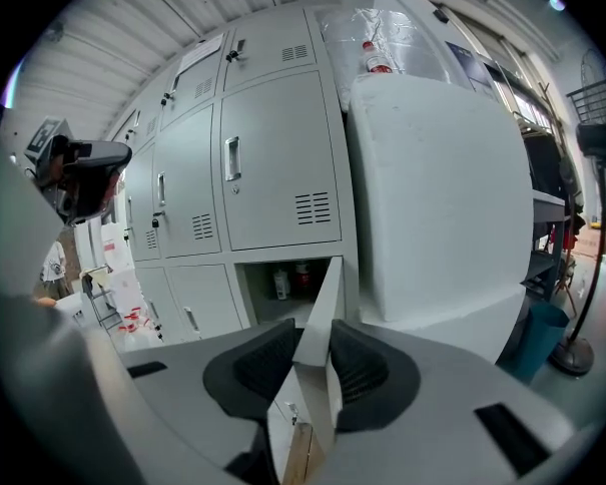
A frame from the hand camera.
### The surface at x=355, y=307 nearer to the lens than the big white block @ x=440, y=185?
no

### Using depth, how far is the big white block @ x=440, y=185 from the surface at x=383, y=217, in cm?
12.7 cm

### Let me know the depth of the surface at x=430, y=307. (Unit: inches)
9.6 in

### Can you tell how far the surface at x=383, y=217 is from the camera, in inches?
9.4 in

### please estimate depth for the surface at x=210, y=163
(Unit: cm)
33.4 cm

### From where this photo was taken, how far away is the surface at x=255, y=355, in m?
0.066 m

